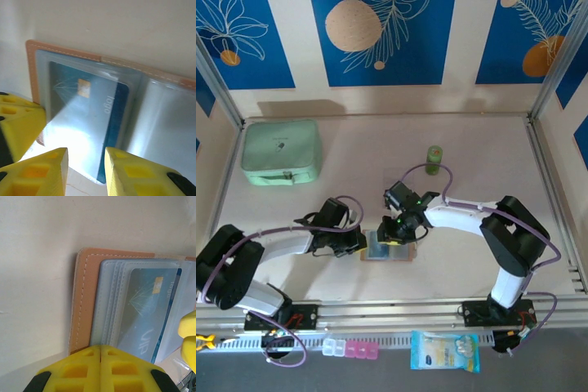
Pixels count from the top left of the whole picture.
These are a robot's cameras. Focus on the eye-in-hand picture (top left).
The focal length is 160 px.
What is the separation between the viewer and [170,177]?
0.206 feet

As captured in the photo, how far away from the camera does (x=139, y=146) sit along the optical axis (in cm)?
9.7

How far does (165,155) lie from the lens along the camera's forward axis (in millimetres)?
92

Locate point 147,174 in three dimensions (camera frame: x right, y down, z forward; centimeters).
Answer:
(2.1, 3.3, 7.0)

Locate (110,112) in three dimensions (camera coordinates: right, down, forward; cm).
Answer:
(0.7, 0.8, 9.4)

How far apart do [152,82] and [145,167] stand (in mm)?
42

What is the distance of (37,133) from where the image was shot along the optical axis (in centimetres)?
12.0

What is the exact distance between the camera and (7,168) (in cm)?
6.3

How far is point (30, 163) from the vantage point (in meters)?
0.069

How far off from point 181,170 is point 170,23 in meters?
0.077

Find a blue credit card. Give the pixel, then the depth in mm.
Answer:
(85,115), 104 mm

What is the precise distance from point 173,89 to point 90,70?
0.143ft

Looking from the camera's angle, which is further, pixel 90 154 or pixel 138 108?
pixel 90 154

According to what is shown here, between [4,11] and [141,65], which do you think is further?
[4,11]

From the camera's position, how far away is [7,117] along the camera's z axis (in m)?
0.100

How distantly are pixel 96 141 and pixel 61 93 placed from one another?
0.132ft

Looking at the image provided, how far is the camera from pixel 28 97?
0.146m

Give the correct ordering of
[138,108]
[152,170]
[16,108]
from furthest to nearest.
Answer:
[16,108], [138,108], [152,170]
